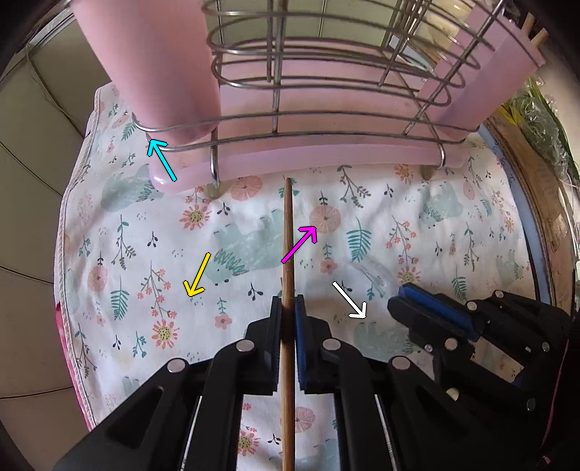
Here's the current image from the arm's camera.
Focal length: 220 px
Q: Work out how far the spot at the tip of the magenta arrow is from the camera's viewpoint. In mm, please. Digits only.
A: 147
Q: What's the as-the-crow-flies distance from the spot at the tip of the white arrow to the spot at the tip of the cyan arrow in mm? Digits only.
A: 180
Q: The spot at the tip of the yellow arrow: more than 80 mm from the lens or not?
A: yes
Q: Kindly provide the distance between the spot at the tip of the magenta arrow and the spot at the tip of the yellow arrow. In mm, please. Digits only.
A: 91
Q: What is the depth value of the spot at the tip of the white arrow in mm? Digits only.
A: 137
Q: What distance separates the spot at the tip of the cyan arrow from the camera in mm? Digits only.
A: 113
